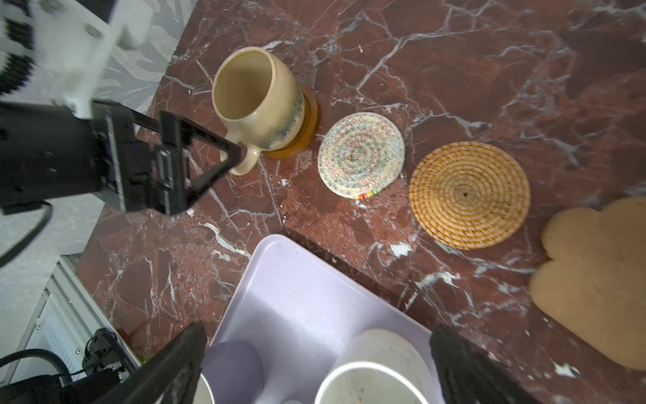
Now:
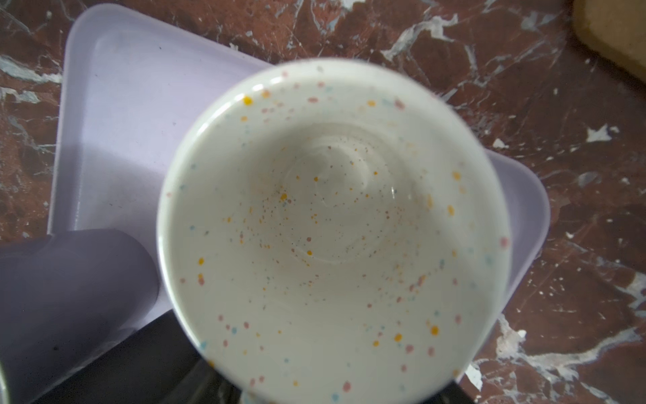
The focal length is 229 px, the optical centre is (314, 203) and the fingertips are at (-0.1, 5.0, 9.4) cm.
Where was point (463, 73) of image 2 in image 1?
[465, 306]
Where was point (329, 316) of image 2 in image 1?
out of view
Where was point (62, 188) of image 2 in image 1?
[229, 312]
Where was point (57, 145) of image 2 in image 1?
[236, 291]
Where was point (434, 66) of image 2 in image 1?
[446, 298]
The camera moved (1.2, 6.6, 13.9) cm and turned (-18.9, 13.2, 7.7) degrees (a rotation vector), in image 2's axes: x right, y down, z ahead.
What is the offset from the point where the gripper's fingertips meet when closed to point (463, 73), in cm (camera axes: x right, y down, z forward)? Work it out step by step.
Same point in image 1: (465, 306)
Lens distortion: small, but non-square pixels can throw off triangulation
Depth ≈ 13.1 cm
Right of the camera ≈ 8.6 cm
Down from the camera ≈ -7.0 cm
From the fingertips = (right, down, depth) − fingertips = (8.6, -7.0, 13.1) − (-0.1, 5.0, 9.4) = (8.7, -12.0, 3.7) cm
Would closing now pinch that exact spot? no
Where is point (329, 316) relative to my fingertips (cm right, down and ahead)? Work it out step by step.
Same point in image 1: out of view, so can't triangulate
Depth ≈ 8.6 cm
Right of the camera ≈ 0.6 cm
Down from the camera ≈ 4.0 cm
From the fingertips = (right, down, depth) − fingertips = (0.6, 4.0, 8.6) − (-0.1, 5.0, 9.4) = (0.7, -1.0, -0.8) cm
Would closing now pinch that exact spot? maybe
